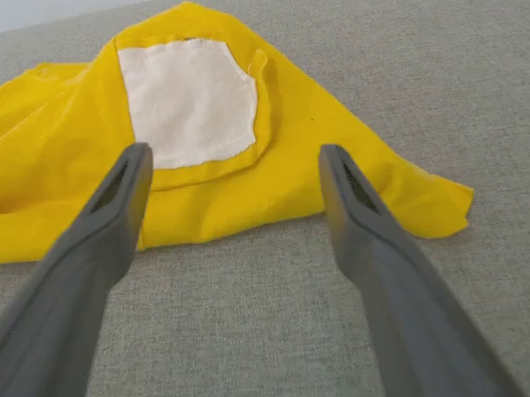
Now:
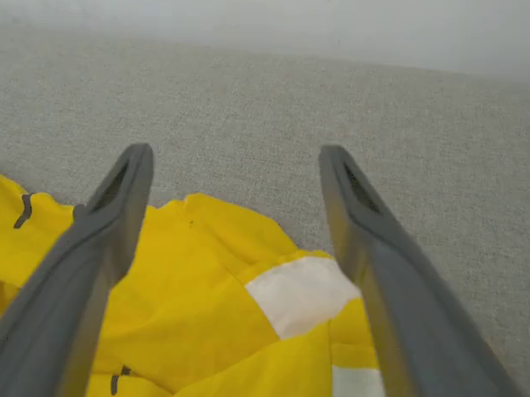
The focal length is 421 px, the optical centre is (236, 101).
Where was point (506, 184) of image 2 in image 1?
[292, 1]
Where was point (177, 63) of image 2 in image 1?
[38, 23]
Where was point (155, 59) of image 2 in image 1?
[18, 27]
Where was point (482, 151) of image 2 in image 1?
out of view
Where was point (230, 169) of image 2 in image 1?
[80, 57]
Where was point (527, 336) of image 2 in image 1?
[303, 62]
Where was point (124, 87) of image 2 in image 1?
out of view
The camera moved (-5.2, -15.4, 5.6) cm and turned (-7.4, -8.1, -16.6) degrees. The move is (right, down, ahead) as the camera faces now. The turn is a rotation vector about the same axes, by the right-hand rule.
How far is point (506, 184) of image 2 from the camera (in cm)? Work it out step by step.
Match in image 1: (292, 1)
Lens distortion: small
Without the rotation = (292, 1) rotated by (7.4, 8.1, 16.6) degrees = (394, -32)
Disparity in y = -32 − 184 = -216 px
Pixels from centre = -32 − 101 = -133 px
Depth = (focal length × move down − pixels from centre × move ahead) ÷ disparity = (421 × (-15.4) − (-133) × 5.6) ÷ (-216) = (-6483.4 − (-744.8)) ÷ (-216) = -5738.6 ÷ (-216) = 26.6 cm
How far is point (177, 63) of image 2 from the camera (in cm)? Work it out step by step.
Match in image 1: (38, 23)
Lens distortion: small
Without the rotation = (38, 23) rotated by (7.4, 8.1, 16.6) degrees = (137, -74)
Disparity in y = -74 − 63 = -137 px
Pixels from centre = -74 − 101 = -175 px
Depth = (focal length × move down − pixels from centre × move ahead) ÷ disparity = (421 × (-15.4) − (-175) × 5.6) ÷ (-137) = (-6483.4 − (-980)) ÷ (-137) = -5503.4 ÷ (-137) = 40.2 cm
